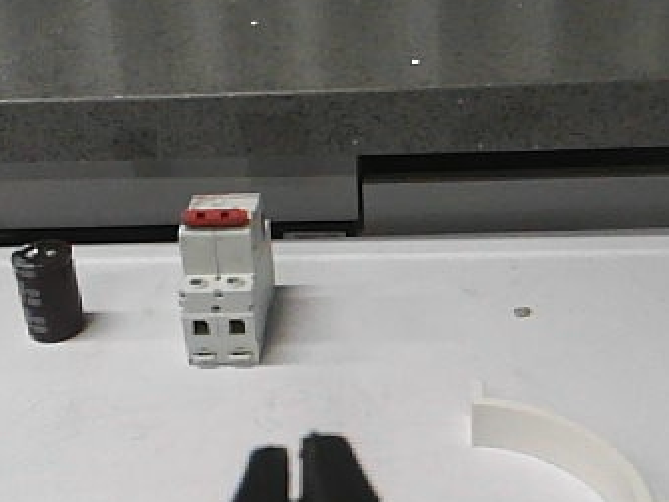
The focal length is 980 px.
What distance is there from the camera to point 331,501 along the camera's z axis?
9.6 centimetres

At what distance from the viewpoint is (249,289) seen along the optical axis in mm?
461

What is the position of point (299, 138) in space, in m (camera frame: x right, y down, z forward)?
(-0.020, -0.063, 0.549)

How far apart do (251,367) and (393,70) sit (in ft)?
0.644

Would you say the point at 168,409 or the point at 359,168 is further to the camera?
the point at 359,168

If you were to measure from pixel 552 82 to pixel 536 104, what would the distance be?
14 millimetres

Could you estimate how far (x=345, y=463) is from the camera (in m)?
0.108

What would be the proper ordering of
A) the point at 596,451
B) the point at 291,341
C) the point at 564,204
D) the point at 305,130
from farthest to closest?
the point at 564,204 > the point at 305,130 > the point at 291,341 > the point at 596,451

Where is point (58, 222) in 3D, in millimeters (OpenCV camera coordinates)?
(-169, -18, 594)

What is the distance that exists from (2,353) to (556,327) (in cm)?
28.1

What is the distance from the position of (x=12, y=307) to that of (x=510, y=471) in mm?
290

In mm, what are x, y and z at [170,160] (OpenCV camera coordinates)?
(-95, -52, 562)

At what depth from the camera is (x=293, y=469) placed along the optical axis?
1.036 feet

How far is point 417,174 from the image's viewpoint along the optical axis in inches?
23.02

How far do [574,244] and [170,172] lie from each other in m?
0.238

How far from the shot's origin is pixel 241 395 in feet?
1.493

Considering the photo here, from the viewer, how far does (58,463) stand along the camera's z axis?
0.417 m

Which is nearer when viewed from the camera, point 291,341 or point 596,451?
point 596,451

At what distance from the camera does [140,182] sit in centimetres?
57.5

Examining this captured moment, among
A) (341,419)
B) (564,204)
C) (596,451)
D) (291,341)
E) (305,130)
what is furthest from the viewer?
(564,204)

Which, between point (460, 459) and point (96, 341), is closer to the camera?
point (460, 459)

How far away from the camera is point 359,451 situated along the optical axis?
1.368 feet

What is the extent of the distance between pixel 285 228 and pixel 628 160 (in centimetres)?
20.5
